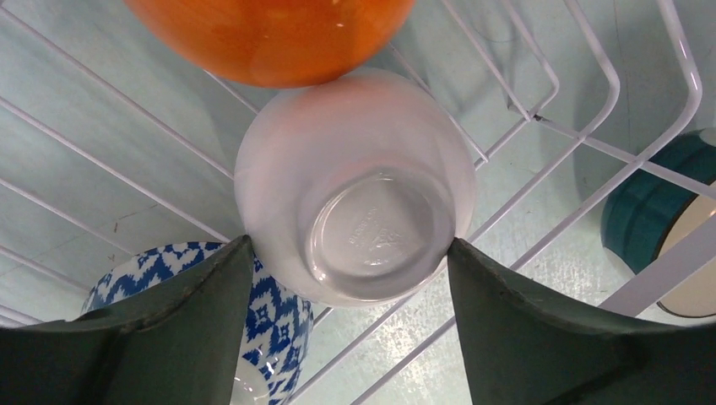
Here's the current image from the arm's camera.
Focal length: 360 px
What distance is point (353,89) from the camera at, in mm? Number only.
129
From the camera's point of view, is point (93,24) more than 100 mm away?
Yes.
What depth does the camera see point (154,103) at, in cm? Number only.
16.8
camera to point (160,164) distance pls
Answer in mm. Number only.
180
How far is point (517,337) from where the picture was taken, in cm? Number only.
8.3
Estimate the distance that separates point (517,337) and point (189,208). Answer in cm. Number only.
17.1
